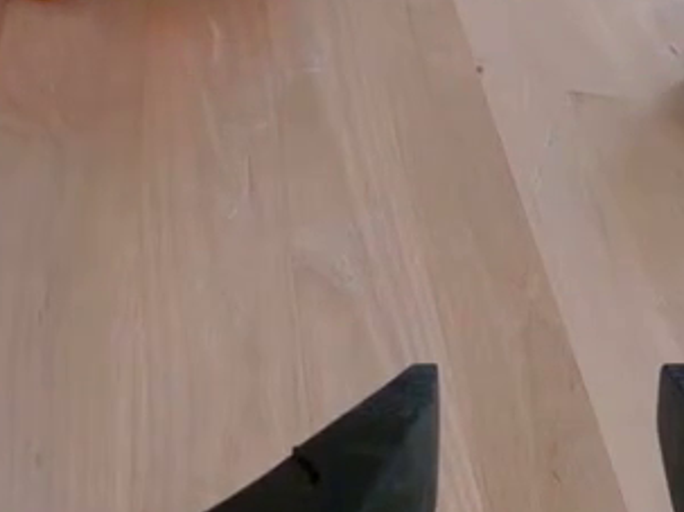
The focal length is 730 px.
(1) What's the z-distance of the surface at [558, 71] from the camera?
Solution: approx. 349 mm
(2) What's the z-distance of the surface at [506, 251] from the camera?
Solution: approx. 270 mm
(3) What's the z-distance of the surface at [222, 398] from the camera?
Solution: approx. 214 mm
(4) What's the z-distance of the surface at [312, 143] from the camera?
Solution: approx. 283 mm
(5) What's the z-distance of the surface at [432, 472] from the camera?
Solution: approx. 98 mm
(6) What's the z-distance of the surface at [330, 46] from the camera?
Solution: approx. 320 mm
